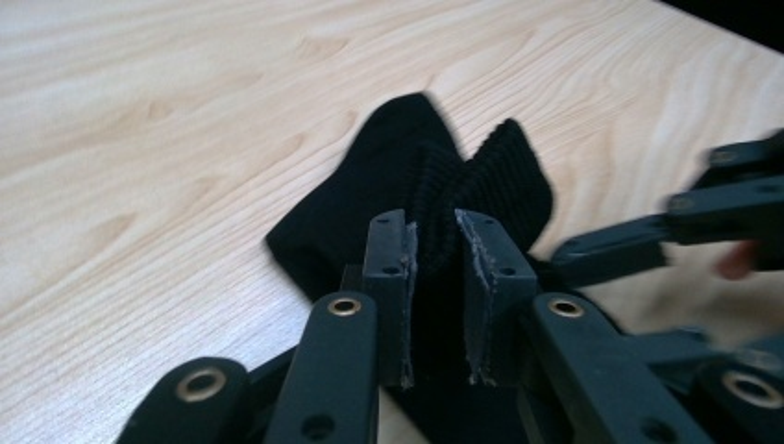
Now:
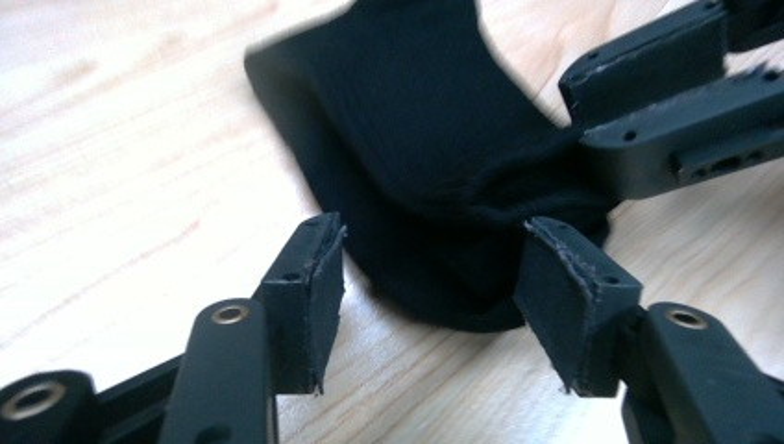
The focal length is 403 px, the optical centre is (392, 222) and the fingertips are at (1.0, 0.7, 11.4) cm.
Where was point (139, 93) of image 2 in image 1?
[179, 253]
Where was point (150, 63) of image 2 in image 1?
[187, 218]
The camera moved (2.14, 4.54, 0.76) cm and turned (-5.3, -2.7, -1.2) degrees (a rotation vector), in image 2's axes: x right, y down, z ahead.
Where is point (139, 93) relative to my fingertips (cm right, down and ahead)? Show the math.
In image 1: (179, 253)
Lens distortion: small
With the camera's turn undone = (179, 253) rotated by (5.3, 2.7, 1.2) degrees = (203, 211)
Parallax in y = 211 - 93 = 118 px
Pixels from centre = 211 - 222 = -11 px
Depth = (focal length * move down - pixels from centre * move ahead) / parallax = (403 * 4.54 - (-11) * 0.76) / 118 = (1829.62 - (-8.36)) / 118 = 1837.98 / 118 = 15.6 cm
Right of the camera ≈ -9.9 cm
Down from the camera ≈ -5.1 cm
From the fingertips = (right, down, depth) - fingertips = (-9.9, -5.1, 15.6) - (1.0, 0.7, 11.4) = (-10.9, -5.8, 4.2) cm
Between the fingers? no
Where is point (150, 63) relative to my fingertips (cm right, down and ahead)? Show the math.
In image 1: (187, 218)
Lens distortion: small
With the camera's turn undone = (187, 218) rotated by (5.3, 2.7, 1.2) degrees = (210, 177)
Parallax in y = 177 - 63 = 114 px
Pixels from centre = 177 - 222 = -45 px
Depth = (focal length * move down - pixels from centre * move ahead) / parallax = (403 * 4.54 - (-45) * 0.76) / 114 = (1829.62 - (-34.2)) / 114 = 1863.82 / 114 = 16.3 cm
Right of the camera = (x - centre x) * depth / focal length = (150 - 392) * 16.3 / 403 = -9.8 cm
Down from the camera = (y - centre y) * depth / focal length = (63 - 222) * 16.3 / 403 = -6.4 cm
From the fingertips = (right, down, depth) - fingertips = (-9.8, -6.4, 16.3) - (1.0, 0.7, 11.4) = (-10.8, -7.1, 4.9) cm
Between the fingers? no
